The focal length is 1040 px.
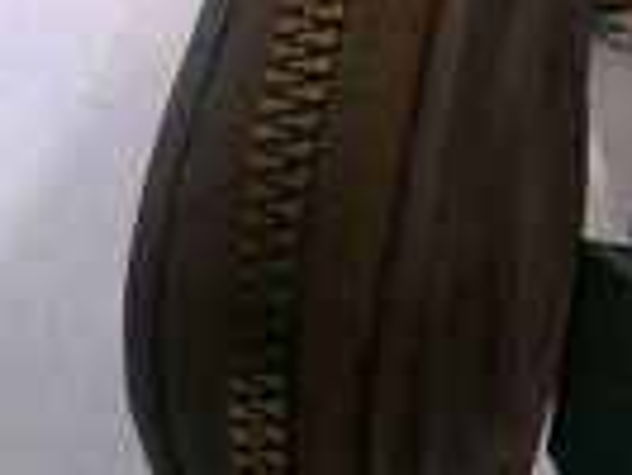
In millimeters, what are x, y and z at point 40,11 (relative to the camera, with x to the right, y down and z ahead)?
(-87, -71, 319)

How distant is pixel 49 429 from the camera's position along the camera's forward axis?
0.18 metres

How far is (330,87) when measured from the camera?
97 millimetres

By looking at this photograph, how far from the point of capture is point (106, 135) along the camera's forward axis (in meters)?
0.27

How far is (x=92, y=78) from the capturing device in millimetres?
297

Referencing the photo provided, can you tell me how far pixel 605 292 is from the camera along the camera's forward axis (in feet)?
0.35

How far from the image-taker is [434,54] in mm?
97

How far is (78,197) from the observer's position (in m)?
0.25

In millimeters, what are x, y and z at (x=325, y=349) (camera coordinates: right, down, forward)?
(1, 10, 97)

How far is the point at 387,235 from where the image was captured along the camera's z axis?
0.10 m

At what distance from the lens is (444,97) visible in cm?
9.7

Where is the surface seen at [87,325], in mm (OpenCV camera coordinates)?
(-48, 18, 210)
